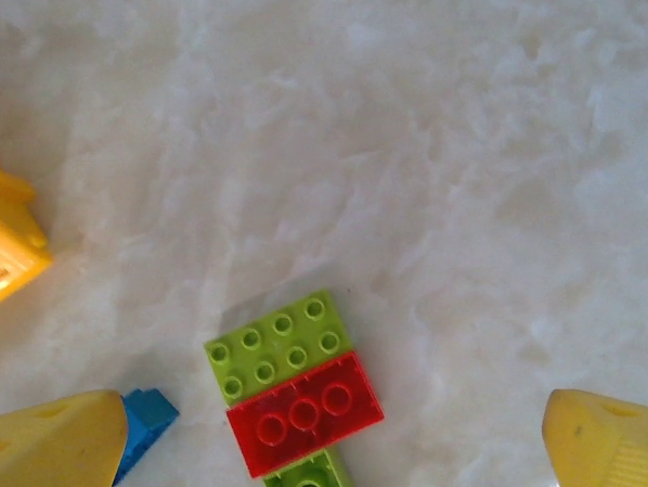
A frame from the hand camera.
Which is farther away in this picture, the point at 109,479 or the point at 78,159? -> The point at 78,159
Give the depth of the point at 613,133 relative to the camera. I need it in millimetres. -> 211 millimetres
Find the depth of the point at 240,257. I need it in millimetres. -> 225 millimetres
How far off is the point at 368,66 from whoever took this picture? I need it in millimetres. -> 235 millimetres
